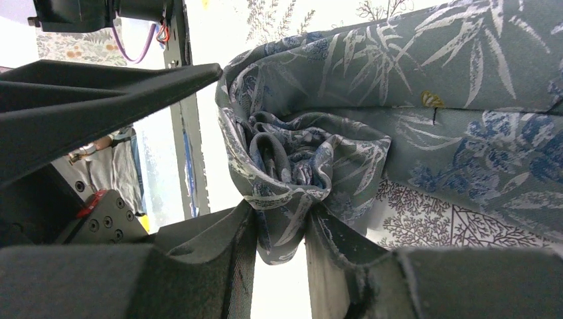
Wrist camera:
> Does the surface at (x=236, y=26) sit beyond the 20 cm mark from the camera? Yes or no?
yes
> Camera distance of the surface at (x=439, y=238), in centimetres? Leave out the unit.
12
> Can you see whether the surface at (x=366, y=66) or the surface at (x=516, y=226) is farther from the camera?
surface at (x=366, y=66)
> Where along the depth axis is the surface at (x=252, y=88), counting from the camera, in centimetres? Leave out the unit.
14
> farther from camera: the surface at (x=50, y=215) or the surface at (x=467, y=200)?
surface at (x=50, y=215)
